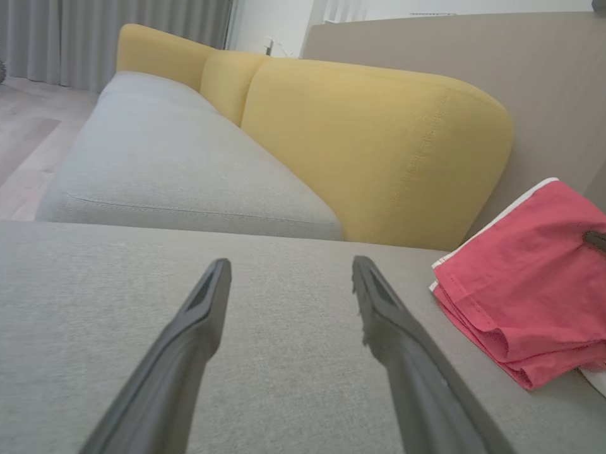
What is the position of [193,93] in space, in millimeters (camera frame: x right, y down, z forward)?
(-697, -855, 1964)

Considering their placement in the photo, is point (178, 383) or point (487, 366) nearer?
point (178, 383)

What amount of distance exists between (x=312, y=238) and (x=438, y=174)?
285 mm

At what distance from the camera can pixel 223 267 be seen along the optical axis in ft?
0.32

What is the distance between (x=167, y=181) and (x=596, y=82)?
855mm

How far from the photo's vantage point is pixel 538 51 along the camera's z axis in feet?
2.37

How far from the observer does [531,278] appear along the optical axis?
0.30 metres

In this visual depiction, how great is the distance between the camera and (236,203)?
22.01 inches

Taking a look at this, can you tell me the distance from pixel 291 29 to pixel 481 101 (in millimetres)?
1533

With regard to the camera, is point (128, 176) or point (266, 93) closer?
point (128, 176)

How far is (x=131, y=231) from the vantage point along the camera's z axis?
33.1 centimetres

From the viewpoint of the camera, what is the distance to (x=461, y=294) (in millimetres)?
333

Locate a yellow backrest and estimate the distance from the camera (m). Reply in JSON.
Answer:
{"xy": [377, 145], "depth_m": 0.685}

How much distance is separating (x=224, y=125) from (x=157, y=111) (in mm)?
264

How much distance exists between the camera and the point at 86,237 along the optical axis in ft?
0.96

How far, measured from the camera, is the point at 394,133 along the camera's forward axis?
0.65 meters

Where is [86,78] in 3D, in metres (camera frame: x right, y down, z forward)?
(-2.002, -1.384, 2.772)

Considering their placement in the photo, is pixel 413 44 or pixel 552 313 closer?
pixel 552 313
